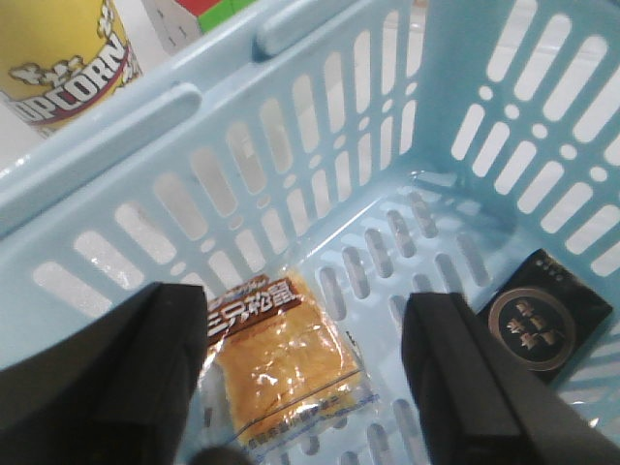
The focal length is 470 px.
For the log: distance between the spot at pixel x=399, y=77 and the spot at pixel x=97, y=209 (cm)?
Roughly 17.6 cm

i need the depth for the spot at pixel x=399, y=77
[cm]
Roughly 27.2 cm

How far back from the lens is the spot at pixel x=123, y=348 (cm)?
Roughly 8.7 cm

Estimate, in the real 3D scene, the distance from the spot at pixel x=77, y=38 to the spot at pixel x=108, y=277. [cm]
Roughly 15.5 cm

what depth is the spot at pixel x=351, y=419 at
[cm]
Roughly 29.0 cm

